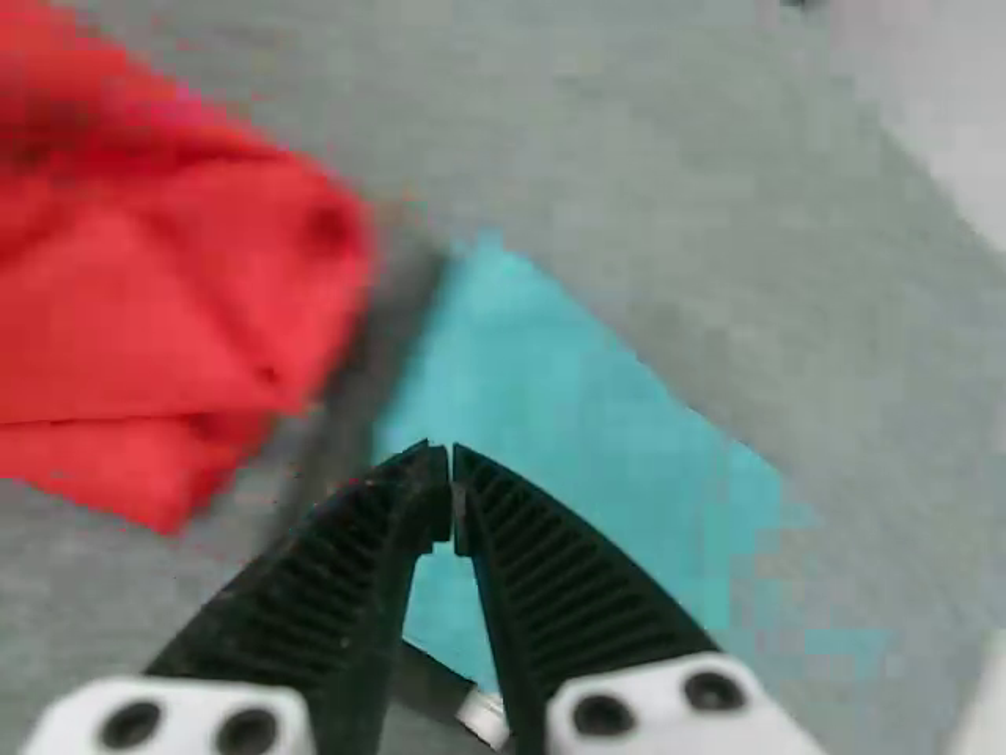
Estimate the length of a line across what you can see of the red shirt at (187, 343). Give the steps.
Real span ≈ 14.5 cm
Opposite edges: (187, 88), (187, 521)
Span in the image = 521 - 88 = 433 px
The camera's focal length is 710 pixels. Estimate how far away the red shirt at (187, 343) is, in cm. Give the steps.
Distance = focal length * real span / span in the image = 710 * 14.5 / 433 = 23.8 cm
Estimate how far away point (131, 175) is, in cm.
22.5
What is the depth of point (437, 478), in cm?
12.4
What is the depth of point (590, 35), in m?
0.312
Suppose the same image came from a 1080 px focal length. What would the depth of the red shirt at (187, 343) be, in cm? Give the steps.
Distance = focal length * real span / span in the image = 1080 * 14.5 / 433 = 36.2 cm
